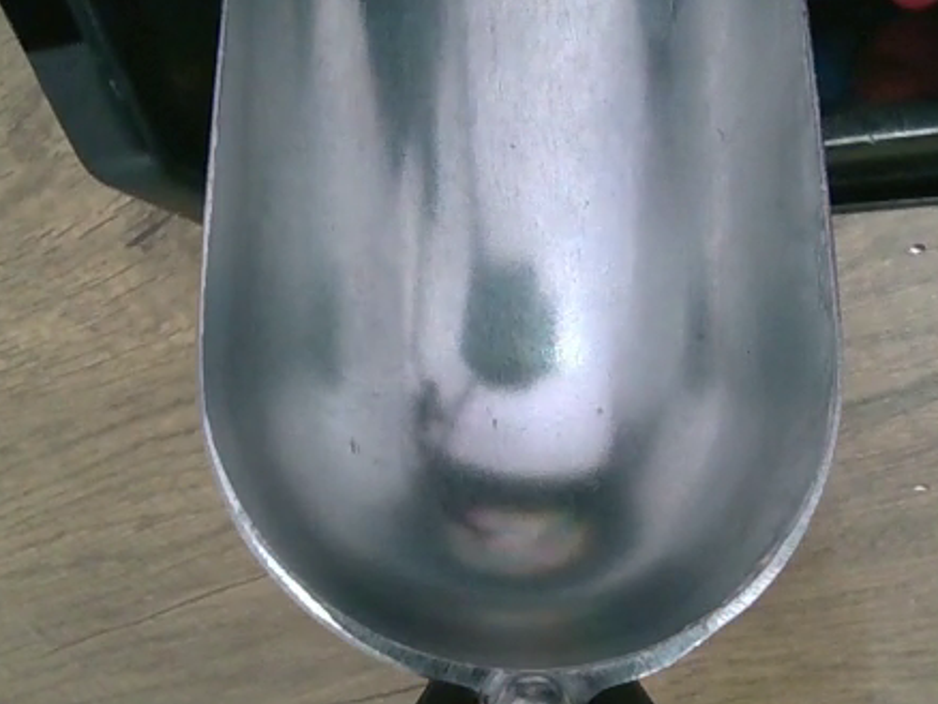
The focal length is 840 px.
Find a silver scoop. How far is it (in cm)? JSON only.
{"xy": [523, 315], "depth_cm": 9.2}
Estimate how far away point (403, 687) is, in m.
0.27
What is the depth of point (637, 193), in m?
0.09
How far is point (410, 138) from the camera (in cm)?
9.4
